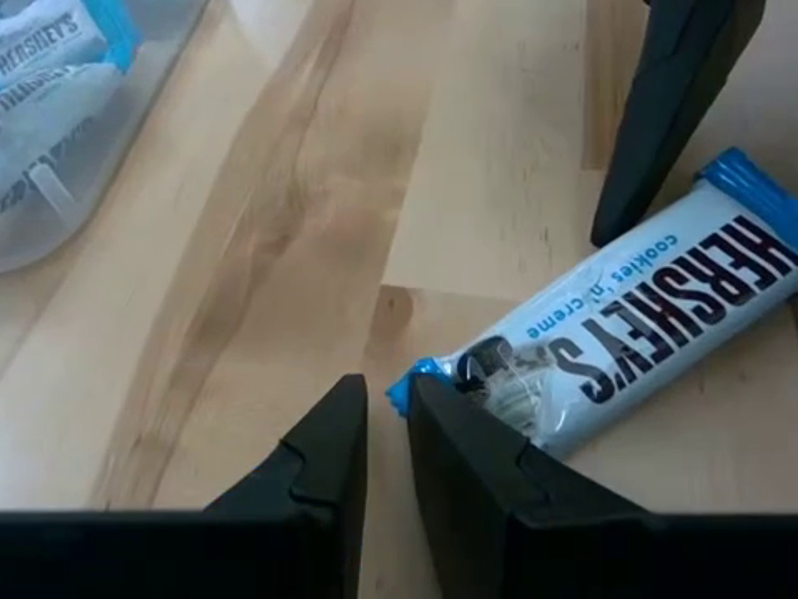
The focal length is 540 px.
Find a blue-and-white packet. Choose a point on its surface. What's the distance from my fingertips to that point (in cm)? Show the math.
Where the fingertips would meet: at (390, 398), depth ≈ 11.0 cm
Blue-and-white packet: at (674, 288), depth ≈ 10.9 cm
Forward = object depth − fingertip depth = 10.9 − 11.0 = -0.1 cm
Right of the fingertips ≈ 5.8 cm
Down from the fingertips ≈ -2.2 cm
Distance = √(forward² + right² + down²) = √((-0.1)² + 5.8² + (-2.2)²) = 6.2 cm
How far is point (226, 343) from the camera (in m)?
0.128
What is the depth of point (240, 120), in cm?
17.4
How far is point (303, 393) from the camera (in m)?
0.117
